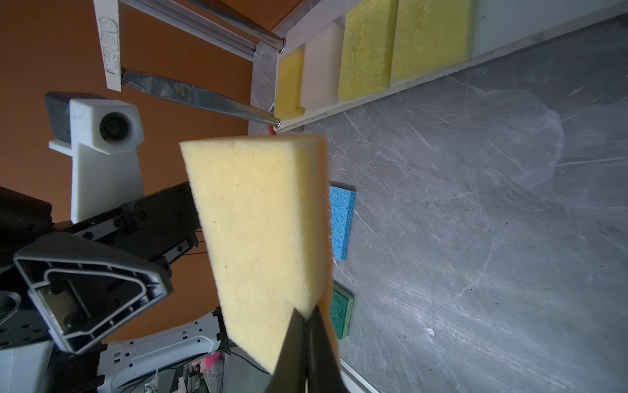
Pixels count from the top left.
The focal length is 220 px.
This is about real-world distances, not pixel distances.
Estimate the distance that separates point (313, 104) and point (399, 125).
139 millimetres

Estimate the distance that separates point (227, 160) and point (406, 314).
338 millimetres

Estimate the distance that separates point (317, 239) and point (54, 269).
142 millimetres

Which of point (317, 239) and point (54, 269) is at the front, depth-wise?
Point (317, 239)

